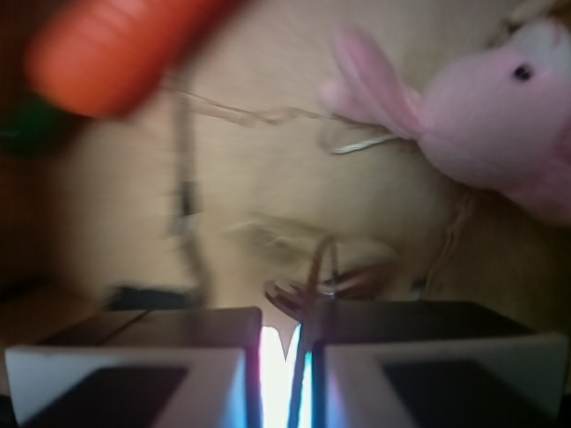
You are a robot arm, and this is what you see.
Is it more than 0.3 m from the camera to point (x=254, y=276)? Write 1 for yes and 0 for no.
0
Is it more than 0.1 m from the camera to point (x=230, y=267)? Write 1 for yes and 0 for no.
1
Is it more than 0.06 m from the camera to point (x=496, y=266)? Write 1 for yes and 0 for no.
1
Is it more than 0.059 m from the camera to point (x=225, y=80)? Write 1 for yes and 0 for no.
1
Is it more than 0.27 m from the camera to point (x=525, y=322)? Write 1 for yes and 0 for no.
0
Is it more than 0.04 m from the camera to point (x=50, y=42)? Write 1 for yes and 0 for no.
1
